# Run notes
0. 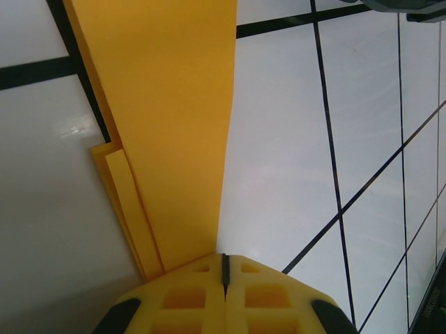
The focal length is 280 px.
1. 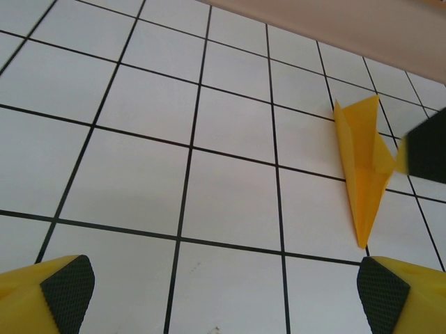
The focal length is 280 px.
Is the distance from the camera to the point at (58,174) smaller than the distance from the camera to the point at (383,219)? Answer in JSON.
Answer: {"answer": true}
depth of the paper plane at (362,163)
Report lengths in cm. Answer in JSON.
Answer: {"answer_cm": 33.9}
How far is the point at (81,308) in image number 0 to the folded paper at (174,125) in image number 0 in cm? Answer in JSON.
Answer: {"answer_cm": 5.3}
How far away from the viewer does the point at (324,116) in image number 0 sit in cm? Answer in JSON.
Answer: {"answer_cm": 13.2}
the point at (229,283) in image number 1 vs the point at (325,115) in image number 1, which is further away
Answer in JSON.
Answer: {"answer": "point at (325,115) in image number 1"}
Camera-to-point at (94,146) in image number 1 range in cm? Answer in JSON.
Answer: {"answer_cm": 26.1}
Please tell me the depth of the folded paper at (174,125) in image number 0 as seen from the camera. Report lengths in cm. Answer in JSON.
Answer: {"answer_cm": 7.8}
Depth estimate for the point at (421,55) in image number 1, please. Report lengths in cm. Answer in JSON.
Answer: {"answer_cm": 54.9}
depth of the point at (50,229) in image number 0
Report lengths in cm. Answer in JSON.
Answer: {"answer_cm": 6.2}
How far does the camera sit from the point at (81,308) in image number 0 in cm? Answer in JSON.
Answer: {"answer_cm": 6.8}
